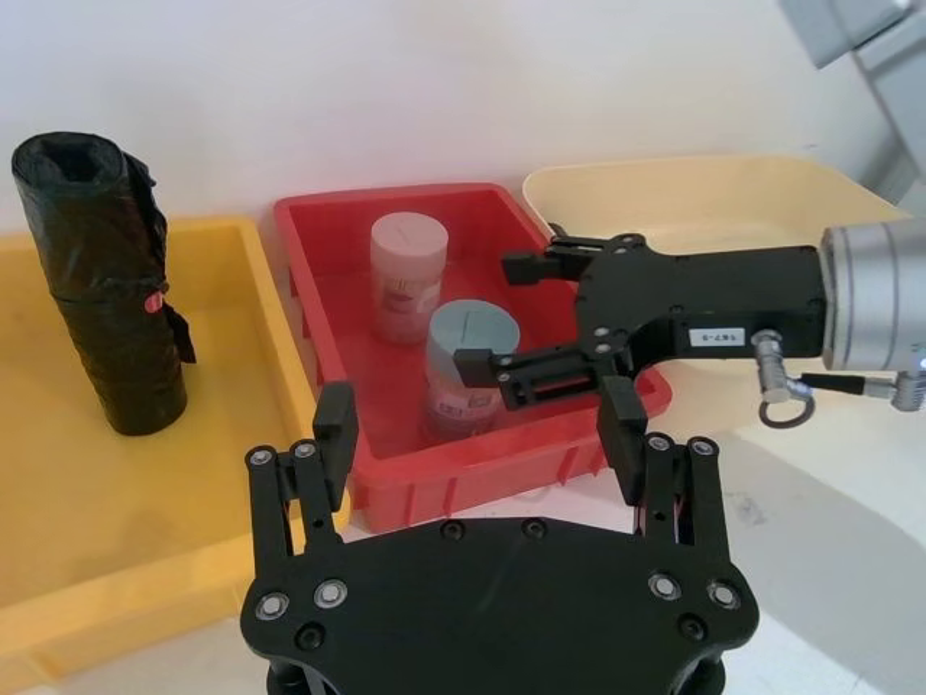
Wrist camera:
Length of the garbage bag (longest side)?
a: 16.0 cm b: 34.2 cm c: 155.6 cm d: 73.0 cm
a: 16.0 cm
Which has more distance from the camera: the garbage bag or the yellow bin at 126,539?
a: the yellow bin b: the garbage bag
a: the yellow bin
